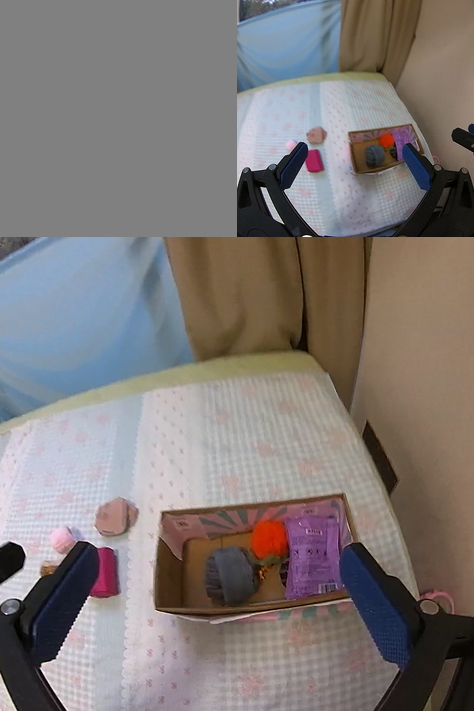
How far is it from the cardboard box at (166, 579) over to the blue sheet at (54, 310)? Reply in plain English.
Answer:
The distance is about 100.4cm.
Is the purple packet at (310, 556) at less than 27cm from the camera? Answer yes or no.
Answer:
No.
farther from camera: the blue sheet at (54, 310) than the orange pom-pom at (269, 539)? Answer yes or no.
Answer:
Yes.
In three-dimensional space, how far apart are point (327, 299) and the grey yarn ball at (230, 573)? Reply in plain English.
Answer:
roughly 75.0cm
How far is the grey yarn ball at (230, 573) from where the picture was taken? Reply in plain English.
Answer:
I'd estimate 41.4cm.
